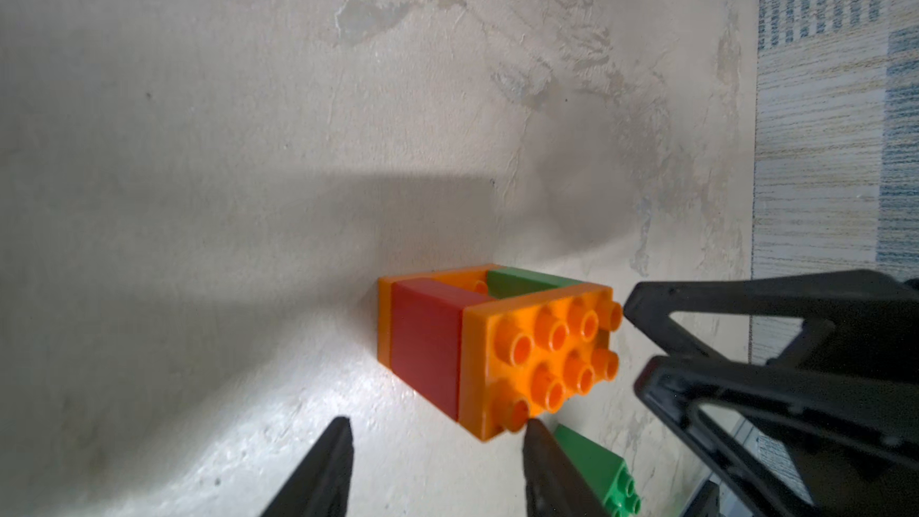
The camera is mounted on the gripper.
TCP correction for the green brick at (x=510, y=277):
Right: 2.9 centimetres and up: 0.7 centimetres.
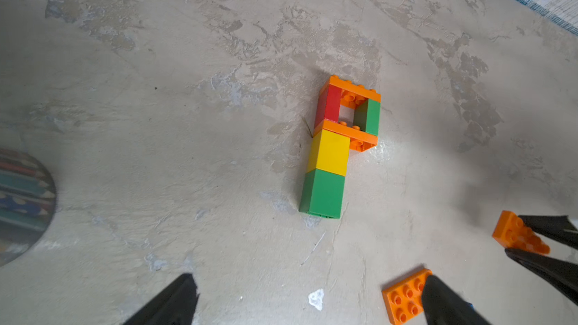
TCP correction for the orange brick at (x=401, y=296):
Right: 9.4 centimetres and down: 14.2 centimetres.
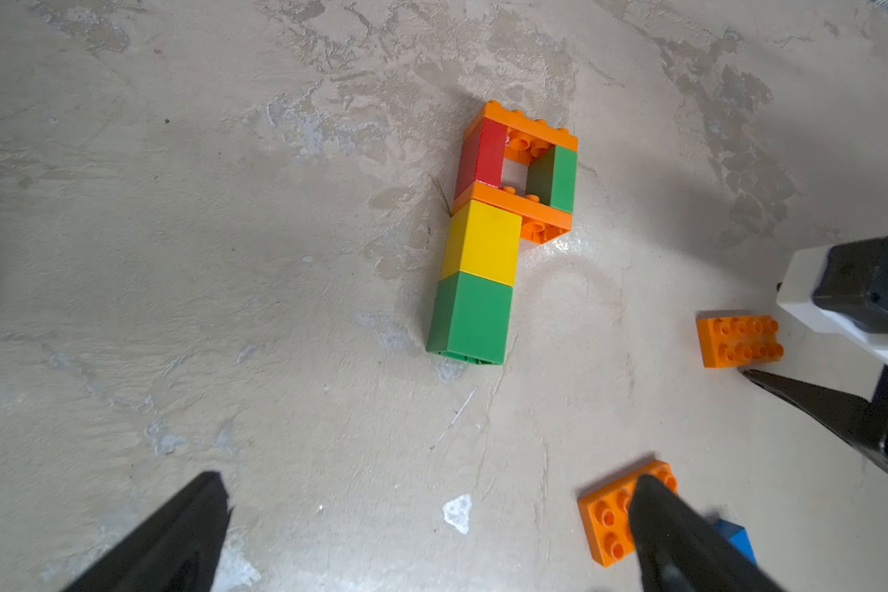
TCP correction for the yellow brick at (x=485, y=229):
Right: 2.9 centimetres and up: 0.2 centimetres.
